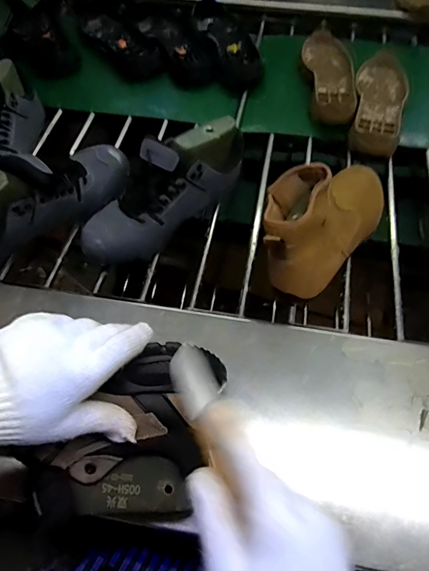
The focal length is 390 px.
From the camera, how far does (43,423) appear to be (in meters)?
0.301

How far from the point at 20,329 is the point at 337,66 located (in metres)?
0.819

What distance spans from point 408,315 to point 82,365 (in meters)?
0.828

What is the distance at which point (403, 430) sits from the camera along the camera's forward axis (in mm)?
428

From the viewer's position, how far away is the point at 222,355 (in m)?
0.469

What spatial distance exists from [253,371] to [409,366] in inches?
7.23

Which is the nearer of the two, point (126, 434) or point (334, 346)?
point (126, 434)

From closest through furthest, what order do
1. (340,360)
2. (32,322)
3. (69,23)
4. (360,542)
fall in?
(32,322), (360,542), (340,360), (69,23)

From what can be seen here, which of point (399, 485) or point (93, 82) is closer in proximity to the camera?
point (399, 485)

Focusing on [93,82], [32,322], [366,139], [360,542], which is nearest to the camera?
[32,322]

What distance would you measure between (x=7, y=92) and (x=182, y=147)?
31.3 centimetres

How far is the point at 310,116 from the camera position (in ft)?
2.361

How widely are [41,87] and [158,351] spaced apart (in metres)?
0.643

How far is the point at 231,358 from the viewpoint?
0.468 m

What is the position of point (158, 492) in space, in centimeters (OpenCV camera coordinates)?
(-5.1, 19.1, 36.0)

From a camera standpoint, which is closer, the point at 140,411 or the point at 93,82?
the point at 140,411

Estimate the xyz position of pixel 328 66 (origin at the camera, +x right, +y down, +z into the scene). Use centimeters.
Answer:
(23.8, -45.9, 81.9)

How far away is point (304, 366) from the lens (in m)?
0.459

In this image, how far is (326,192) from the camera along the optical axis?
1.570 feet

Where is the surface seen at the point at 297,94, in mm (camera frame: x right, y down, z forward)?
(163, -374, 764)

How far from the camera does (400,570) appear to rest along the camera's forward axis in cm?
36.1

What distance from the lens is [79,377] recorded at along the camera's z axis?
0.306 m

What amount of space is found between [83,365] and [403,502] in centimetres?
34.2
